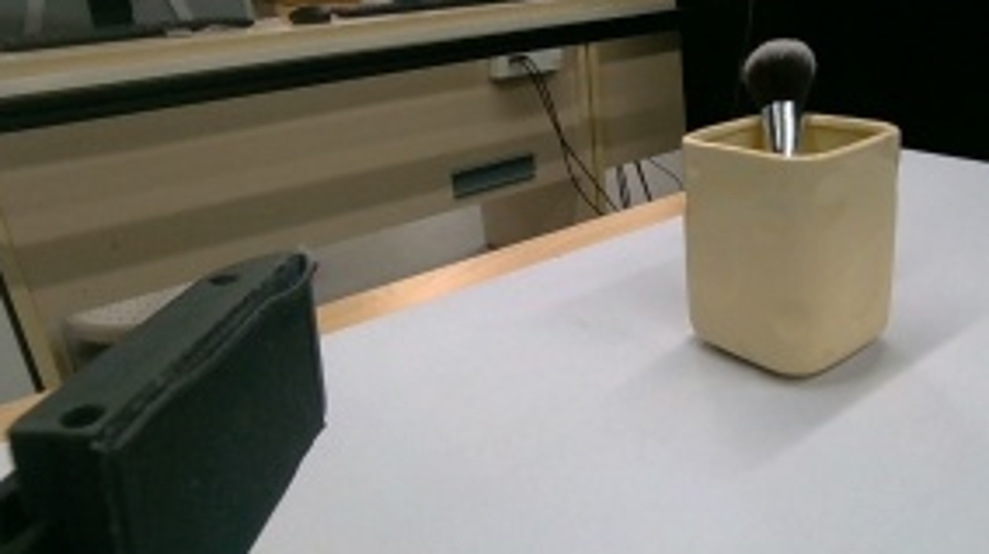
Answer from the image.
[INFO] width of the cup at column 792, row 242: 9.7 cm
